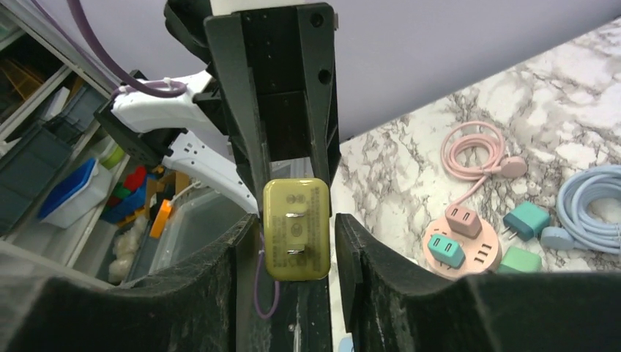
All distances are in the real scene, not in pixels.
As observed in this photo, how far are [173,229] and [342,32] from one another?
0.77 meters

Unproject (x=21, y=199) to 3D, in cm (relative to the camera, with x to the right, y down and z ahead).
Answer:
(-152.3, 10.9, 164.1)

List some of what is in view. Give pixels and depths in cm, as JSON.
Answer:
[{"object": "plug", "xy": [296, 229], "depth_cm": 12.4}]

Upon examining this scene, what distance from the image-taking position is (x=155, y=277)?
0.08m

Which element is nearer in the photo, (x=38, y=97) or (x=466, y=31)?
(x=466, y=31)

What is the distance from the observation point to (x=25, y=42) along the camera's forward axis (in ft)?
6.76

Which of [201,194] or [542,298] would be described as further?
[201,194]

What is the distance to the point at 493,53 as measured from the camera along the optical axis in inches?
27.37

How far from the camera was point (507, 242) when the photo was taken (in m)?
0.47

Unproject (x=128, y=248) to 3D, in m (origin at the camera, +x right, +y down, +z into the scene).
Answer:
(-1.252, 0.475, 2.140)

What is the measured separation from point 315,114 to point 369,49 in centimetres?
57.0

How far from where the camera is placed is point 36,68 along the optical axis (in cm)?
208.3

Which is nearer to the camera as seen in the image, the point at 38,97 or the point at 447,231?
the point at 447,231

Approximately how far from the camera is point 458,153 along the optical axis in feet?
2.00

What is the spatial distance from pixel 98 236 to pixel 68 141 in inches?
27.18

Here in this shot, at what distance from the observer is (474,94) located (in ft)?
2.23

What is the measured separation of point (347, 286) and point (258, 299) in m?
0.61

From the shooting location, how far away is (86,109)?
7.275 feet
